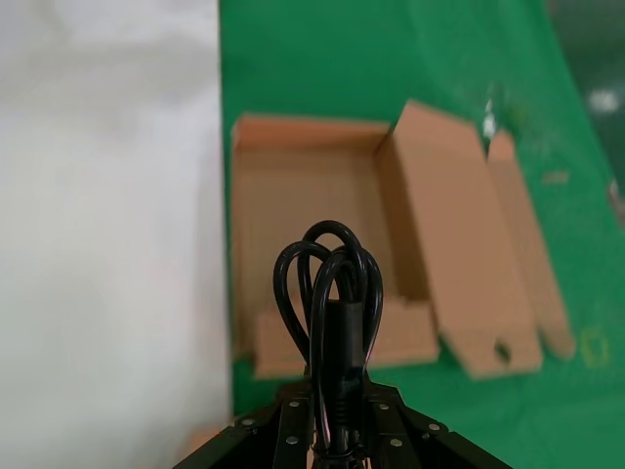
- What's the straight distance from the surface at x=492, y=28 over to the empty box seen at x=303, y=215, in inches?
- 20.1 in.
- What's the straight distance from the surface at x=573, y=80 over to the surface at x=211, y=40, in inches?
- 24.0 in.
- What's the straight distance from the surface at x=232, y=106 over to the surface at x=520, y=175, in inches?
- 16.0 in.
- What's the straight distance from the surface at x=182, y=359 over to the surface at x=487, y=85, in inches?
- 22.8 in.
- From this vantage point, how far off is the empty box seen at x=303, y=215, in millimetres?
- 434 mm.
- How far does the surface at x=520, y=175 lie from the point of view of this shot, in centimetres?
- 54.2 cm.
